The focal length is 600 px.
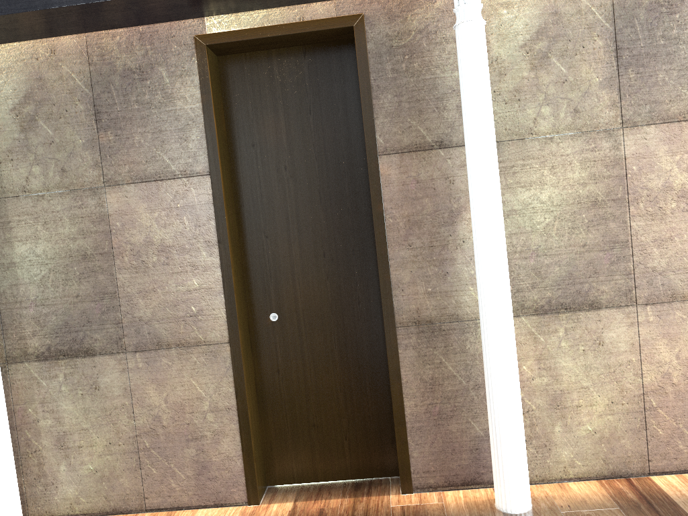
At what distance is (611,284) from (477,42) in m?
1.55

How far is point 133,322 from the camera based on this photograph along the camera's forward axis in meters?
3.59

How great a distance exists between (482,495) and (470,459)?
0.20m

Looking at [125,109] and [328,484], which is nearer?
[125,109]

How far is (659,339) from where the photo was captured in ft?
11.1

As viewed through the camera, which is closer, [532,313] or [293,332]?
[532,313]

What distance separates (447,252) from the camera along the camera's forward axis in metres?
3.44

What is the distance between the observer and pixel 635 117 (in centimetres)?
332

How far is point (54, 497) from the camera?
3.69 metres

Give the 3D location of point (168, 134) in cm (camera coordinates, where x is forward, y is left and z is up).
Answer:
(350, 103, 73)

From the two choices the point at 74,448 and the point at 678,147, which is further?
the point at 74,448

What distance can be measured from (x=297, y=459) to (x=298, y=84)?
236cm

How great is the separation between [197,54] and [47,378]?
2.16m

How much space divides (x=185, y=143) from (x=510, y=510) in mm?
2744

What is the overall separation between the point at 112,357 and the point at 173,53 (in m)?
1.84

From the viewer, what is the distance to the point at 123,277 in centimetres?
357

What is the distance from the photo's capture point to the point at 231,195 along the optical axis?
369cm

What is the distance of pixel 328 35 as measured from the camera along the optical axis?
3.52 meters

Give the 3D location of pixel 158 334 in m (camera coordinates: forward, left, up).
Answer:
(3.58, 1.12, -0.46)

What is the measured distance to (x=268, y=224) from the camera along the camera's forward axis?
373cm

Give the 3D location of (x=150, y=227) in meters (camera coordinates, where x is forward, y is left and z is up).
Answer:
(3.54, 1.15, 0.18)
